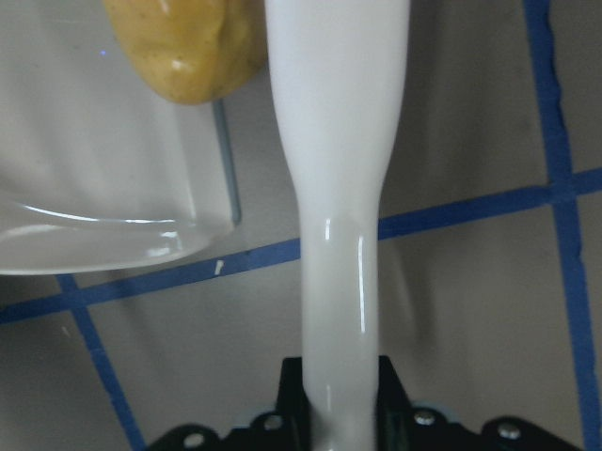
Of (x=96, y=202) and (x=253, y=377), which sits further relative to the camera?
(x=253, y=377)

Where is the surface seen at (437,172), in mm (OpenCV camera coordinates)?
(58, -24, 188)

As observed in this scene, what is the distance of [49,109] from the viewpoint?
0.648ft

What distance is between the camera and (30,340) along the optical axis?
241 millimetres

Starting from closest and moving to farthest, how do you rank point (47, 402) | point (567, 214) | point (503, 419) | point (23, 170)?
point (503, 419) < point (567, 214) < point (23, 170) < point (47, 402)

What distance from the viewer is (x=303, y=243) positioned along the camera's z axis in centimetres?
13.0

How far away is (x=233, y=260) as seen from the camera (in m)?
0.21

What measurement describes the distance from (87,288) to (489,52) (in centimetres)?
21.9

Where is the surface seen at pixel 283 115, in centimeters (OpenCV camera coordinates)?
(-0.5, -3.2, 12.5)

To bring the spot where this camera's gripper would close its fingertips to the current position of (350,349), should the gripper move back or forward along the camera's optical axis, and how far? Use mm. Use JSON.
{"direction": "back", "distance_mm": 34}

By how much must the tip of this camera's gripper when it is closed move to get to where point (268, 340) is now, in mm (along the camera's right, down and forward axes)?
(-29, 0, 62)

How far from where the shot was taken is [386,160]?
0.418 ft

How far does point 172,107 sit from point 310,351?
125mm

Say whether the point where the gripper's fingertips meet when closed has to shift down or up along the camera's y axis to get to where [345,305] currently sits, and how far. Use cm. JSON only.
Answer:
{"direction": "up", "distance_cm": 3.5}

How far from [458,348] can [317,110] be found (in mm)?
147

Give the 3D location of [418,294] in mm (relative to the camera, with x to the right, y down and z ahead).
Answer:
(54, 32, 205)

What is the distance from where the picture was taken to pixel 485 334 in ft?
0.68

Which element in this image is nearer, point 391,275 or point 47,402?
point 391,275

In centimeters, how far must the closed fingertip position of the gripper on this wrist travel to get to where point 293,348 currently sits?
6.4

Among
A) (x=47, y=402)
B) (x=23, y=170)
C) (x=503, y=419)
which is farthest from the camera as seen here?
(x=47, y=402)

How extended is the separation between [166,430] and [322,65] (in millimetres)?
223

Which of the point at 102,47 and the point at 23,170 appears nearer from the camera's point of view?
the point at 102,47

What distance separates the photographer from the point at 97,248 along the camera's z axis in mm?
210

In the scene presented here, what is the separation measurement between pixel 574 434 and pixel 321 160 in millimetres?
202

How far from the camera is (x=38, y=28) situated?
18.8 centimetres

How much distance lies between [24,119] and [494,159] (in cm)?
21.0

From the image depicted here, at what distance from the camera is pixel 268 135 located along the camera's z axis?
0.632ft
